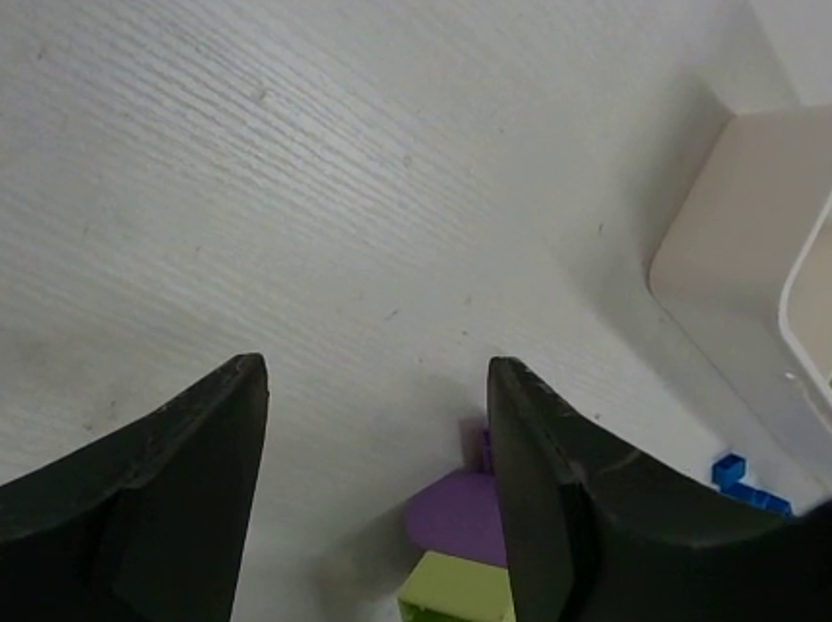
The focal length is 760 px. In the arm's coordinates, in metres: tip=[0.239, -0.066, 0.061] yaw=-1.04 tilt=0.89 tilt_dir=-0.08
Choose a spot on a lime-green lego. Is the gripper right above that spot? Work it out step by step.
Lime-green lego: pixel (458, 615)
Spot straight below the gripper: (258, 312)
Gap right in the image ≈ 0.031 m
Gap up in the image ≈ -0.076 m
Image right, in the arm's axes = (cos(yaw), sin(yaw)) = (cos(-1.04), sin(-1.04)) = (0.506, -0.862)
Image up, in the arm's axes = (-sin(yaw), cos(yaw)) = (0.862, 0.506)
Move = gap right × image right + gap up × image up = 0.031 × (0.506, -0.862) + (-0.076) × (0.862, 0.506) = (-0.050, -0.065) m
New position = tip + move = (0.239, -0.066) + (-0.050, -0.065) = (0.189, -0.131) m
Distance to move = √((-0.050)² + (-0.065)²) = 0.082 m
Lined up (within 0.02 m)? 0.082 ≥ 0.02, so no
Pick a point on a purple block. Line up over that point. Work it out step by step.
Purple block: pixel (454, 514)
Spot straight below the gripper: (258, 312)
Gap right in the image ≈ 0.055 m
Gap up in the image ≈ -0.069 m
Image right, in the arm's axes = (cos(yaw), sin(yaw)) = (cos(-1.04), sin(-1.04)) = (0.506, -0.862)
Image up, in the arm's axes = (-sin(yaw), cos(yaw)) = (0.862, 0.506)
Move = gap right × image right + gap up × image up = 0.055 × (0.506, -0.862) + (-0.069) × (0.862, 0.506) = (-0.032, -0.082) m
New position = tip + move = (0.239, -0.066) + (-0.032, -0.082) = (0.207, -0.148) m
Distance to move = √((-0.032)² + (-0.082)²) = 0.088 m
Already lined up (within 0.02 m)? 0.088 ≥ 0.02, so no
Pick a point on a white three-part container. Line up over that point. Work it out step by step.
White three-part container: pixel (815, 210)
Spot straight below the gripper: (258, 312)
Gap right in the image ≈ 0.170 m
Gap up in the image ≈ 0.019 m
Image right, in the arm's axes = (cos(yaw), sin(yaw)) = (cos(-1.04), sin(-1.04)) = (0.506, -0.862)
Image up, in the arm's axes = (-sin(yaw), cos(yaw)) = (0.862, 0.506)
Move = gap right × image right + gap up × image up = 0.170 × (0.506, -0.862) + 0.019 × (0.862, 0.506) = (0.102, -0.137) m
New position = tip + move = (0.239, -0.066) + (0.102, -0.137) = (0.341, -0.203) m
Distance to move = √(0.102² + (-0.137)²) = 0.171 m
Already lined up (within 0.02 m)? 0.171 ≥ 0.02, so no
